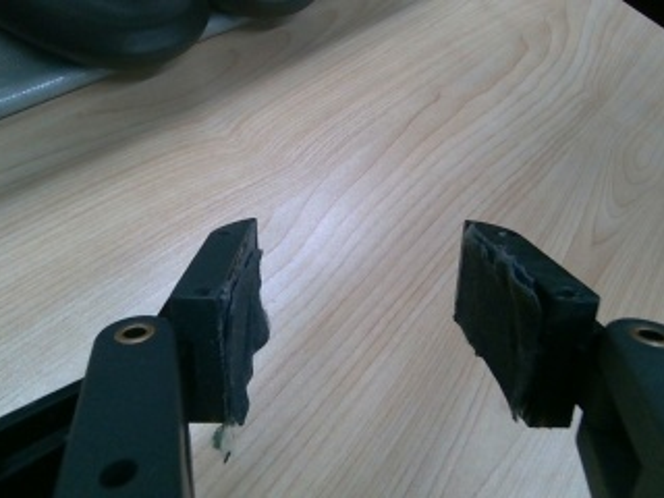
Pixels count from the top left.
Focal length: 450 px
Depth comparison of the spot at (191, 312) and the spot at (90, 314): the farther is the spot at (90, 314).
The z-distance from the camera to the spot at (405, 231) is 22.4 cm.
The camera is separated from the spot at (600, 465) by 6.7 cm.
